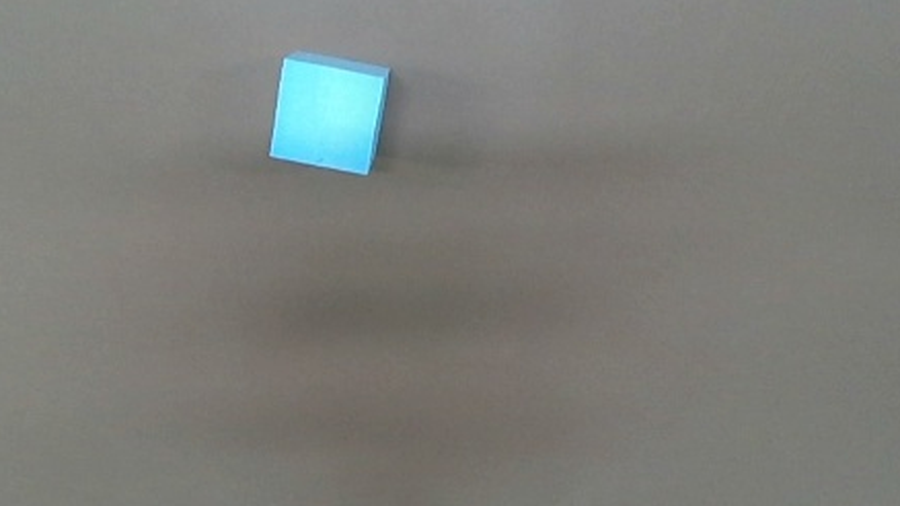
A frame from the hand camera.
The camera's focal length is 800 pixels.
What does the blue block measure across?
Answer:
6.2 cm
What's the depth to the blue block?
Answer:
47.3 cm
